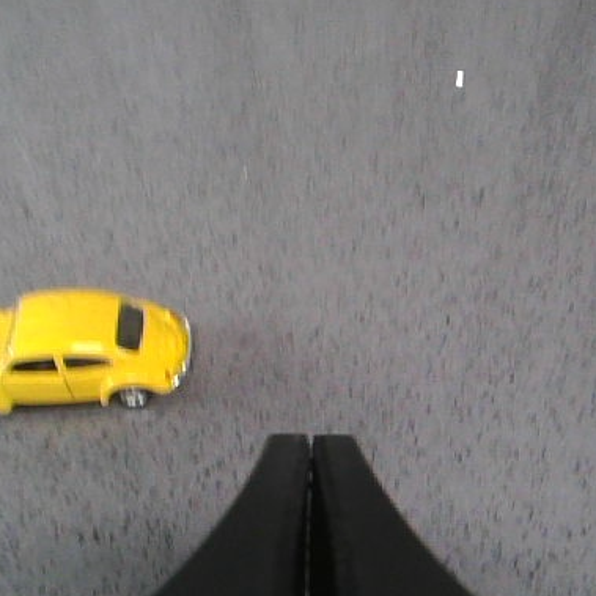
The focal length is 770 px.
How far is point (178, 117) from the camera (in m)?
0.467
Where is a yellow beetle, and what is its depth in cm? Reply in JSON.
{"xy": [68, 345], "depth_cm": 31.9}
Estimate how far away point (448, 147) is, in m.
0.440
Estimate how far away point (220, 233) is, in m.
0.405
